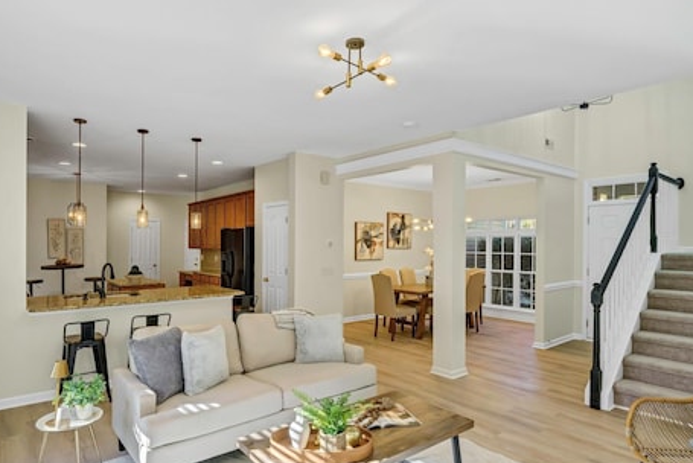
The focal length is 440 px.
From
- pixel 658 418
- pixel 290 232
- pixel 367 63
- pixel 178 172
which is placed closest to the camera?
pixel 658 418

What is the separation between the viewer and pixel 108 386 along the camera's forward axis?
401 cm

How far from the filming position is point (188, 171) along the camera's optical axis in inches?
276

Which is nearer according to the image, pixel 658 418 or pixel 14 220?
pixel 658 418

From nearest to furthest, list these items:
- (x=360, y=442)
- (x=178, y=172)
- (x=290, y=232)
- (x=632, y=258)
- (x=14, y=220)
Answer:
(x=360, y=442)
(x=14, y=220)
(x=632, y=258)
(x=290, y=232)
(x=178, y=172)

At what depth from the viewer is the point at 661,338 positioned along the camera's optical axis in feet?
13.7

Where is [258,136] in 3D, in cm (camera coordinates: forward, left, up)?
(495, 100, 105)

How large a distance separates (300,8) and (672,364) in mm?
4155

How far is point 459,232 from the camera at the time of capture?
4825mm

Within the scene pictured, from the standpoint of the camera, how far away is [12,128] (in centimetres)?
367

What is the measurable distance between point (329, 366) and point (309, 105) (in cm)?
223

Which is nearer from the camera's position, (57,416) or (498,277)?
(57,416)

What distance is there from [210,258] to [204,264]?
11.9 inches

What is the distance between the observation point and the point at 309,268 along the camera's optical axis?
581 centimetres

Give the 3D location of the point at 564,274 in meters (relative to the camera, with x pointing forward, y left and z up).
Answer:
(6.65, -3.16, -0.65)

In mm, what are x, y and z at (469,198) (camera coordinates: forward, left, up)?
(9311, -2497, 648)

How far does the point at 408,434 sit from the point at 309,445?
55cm

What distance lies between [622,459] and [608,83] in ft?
8.75

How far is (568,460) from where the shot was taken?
2915mm

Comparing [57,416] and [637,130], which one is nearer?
[57,416]

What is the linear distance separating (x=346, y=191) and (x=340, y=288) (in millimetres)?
2495

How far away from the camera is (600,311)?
412cm

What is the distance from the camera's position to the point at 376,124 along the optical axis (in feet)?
14.9
